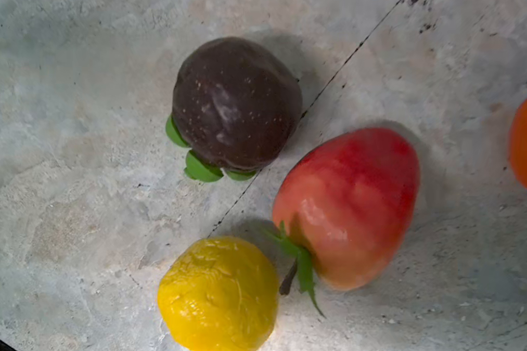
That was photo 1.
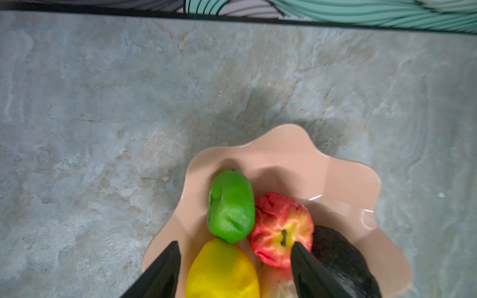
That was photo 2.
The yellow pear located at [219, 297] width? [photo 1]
2.1 inches.
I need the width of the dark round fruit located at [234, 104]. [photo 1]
2.2 inches.
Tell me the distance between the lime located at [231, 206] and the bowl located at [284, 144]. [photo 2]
3.3 inches.
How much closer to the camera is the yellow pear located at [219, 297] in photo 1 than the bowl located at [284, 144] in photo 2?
1.3 inches.
